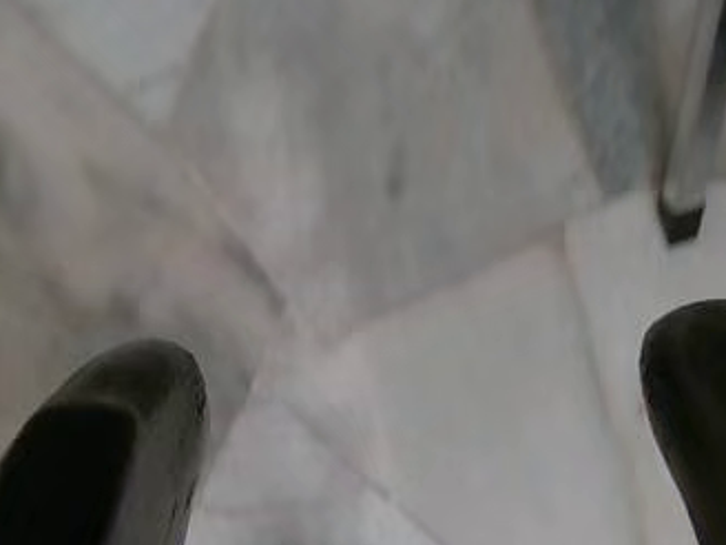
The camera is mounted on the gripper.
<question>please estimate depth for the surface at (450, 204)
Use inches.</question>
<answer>26.3 inches</answer>
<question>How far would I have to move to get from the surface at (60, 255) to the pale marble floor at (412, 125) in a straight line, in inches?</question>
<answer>10.9 inches</answer>
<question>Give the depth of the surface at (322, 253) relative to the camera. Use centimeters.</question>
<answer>65.9 centimeters</answer>
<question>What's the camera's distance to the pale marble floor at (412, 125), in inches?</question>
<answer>26.6 inches</answer>
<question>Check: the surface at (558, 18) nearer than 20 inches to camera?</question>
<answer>no</answer>
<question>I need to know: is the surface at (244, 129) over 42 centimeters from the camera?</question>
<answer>yes</answer>
